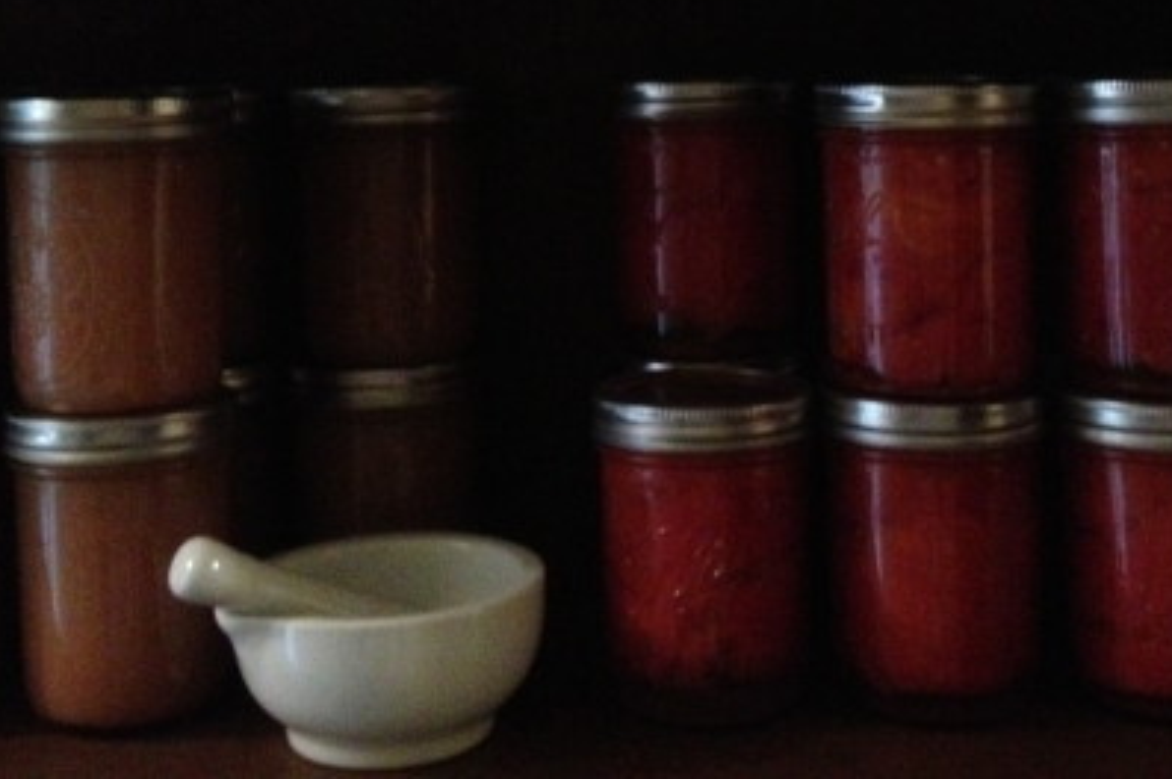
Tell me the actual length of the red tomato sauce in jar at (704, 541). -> I'd guess 13.6 cm.
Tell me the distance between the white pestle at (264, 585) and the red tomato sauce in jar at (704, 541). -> Around 16.5 cm, point to point.
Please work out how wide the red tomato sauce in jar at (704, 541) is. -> Close to 7.6 cm.
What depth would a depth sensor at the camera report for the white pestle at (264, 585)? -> Roughly 95.8 cm.
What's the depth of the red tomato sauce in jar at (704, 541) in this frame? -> It's about 100.2 cm away.
